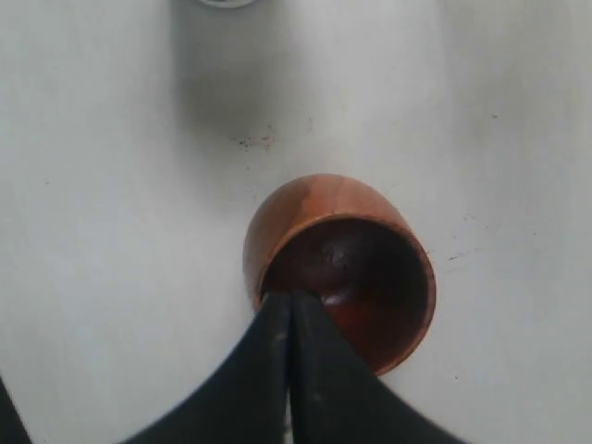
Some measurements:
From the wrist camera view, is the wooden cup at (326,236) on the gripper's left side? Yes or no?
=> no
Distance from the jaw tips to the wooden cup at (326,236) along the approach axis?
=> It's 10.3 cm.
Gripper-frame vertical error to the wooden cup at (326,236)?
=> It's 2.2 cm down in the gripper's frame.
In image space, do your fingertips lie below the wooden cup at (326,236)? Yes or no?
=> Yes.
